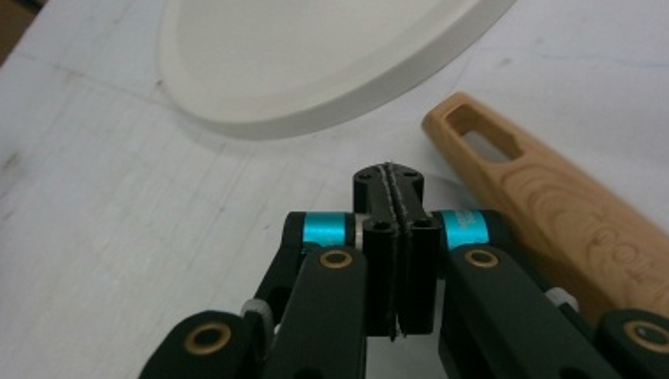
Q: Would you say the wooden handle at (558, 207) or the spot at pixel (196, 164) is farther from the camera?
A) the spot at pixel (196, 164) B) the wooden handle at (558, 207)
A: A
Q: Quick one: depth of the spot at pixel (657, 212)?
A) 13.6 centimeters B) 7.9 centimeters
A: B
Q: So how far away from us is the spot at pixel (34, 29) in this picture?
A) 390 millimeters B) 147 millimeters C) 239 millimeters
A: A
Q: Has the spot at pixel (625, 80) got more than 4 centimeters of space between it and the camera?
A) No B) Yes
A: B
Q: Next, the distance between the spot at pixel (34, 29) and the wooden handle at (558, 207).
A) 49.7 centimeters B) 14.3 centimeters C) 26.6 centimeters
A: A
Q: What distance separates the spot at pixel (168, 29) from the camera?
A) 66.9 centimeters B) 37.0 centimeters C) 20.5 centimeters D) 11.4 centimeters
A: C
